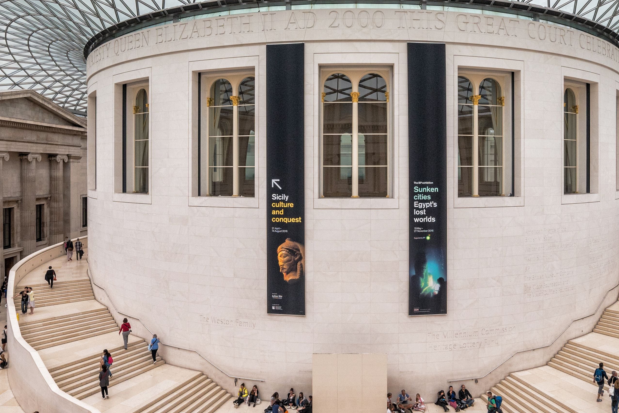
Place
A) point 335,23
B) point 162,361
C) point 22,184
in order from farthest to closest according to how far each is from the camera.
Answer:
point 22,184, point 162,361, point 335,23

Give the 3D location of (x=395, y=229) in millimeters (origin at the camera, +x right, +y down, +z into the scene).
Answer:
(3610, 858, 19294)

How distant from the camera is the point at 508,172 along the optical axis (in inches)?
808

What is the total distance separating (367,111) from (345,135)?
1737 mm

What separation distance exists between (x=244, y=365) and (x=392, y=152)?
35.3 feet

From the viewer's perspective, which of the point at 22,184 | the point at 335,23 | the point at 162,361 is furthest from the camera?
the point at 22,184

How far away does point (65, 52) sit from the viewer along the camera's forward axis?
40213 millimetres

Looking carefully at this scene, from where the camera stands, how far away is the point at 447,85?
63.3 ft

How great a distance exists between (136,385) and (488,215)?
15788mm

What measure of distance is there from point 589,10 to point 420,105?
1261 cm

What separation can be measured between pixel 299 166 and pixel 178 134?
243 inches

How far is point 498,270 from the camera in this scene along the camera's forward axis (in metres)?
19.9

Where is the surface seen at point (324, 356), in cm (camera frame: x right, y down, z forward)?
(73, 571, 1900)

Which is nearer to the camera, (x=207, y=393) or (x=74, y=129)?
(x=207, y=393)

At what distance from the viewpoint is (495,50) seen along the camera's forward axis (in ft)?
63.9

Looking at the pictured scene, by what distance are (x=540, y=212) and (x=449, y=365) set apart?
7.76m

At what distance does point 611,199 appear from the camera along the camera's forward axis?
23.6 meters

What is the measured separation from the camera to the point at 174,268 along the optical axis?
22.3m

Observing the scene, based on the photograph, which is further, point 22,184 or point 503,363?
point 22,184

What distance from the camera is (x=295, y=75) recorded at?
19.3 metres

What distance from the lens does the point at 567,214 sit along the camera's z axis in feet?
69.3

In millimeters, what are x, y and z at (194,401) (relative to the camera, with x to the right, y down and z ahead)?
(-4270, 7451, 19737)

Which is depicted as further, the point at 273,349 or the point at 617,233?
the point at 617,233
